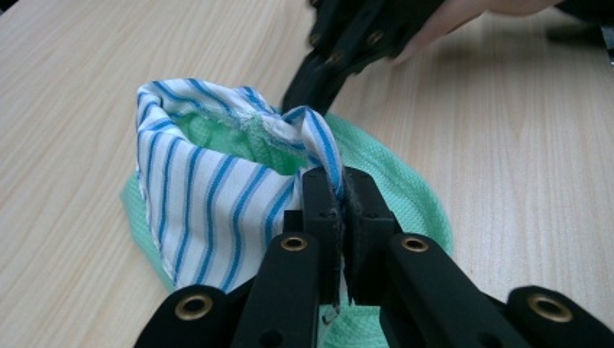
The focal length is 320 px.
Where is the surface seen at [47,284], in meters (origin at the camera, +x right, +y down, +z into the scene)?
(-0.156, 0.066, 0.186)

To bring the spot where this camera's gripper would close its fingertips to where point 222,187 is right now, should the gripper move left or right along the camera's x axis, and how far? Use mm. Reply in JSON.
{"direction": "left", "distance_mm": 42}

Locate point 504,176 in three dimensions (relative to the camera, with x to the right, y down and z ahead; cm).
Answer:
(12.2, 0.1, 19.3)

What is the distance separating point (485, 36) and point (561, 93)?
0.245 feet

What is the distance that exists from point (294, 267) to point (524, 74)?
0.835ft

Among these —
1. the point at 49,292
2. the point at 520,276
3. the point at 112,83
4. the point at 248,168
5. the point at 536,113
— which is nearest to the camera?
the point at 248,168

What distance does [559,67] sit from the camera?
0.233 meters

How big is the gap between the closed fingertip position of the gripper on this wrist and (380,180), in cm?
9.3

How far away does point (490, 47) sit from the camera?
0.251 metres

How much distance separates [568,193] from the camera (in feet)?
0.601

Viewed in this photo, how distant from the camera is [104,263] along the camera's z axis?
0.189 metres

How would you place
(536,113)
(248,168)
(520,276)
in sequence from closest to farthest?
(248,168), (520,276), (536,113)

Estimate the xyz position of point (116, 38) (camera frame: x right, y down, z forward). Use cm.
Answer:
(-19.0, -13.6, 31.1)

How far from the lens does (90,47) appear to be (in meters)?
0.309

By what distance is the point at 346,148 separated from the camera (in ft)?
0.699

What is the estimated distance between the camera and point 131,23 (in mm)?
322

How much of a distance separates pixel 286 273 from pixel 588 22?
305 millimetres

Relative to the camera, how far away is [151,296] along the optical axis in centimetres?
17.7

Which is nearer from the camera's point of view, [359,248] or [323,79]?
[359,248]

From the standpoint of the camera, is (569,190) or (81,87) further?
(81,87)

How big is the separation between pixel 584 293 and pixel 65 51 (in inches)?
17.60

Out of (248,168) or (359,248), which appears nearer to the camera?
(359,248)

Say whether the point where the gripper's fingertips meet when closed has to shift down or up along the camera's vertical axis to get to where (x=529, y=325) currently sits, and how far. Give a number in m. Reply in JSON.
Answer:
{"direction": "down", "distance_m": 0.018}

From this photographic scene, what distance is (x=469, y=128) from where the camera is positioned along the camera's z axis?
213 millimetres

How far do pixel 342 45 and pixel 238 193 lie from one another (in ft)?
0.306

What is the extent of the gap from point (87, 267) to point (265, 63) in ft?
0.648

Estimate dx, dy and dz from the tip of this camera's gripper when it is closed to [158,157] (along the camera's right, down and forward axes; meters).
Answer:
(-0.073, -0.015, 0.019)
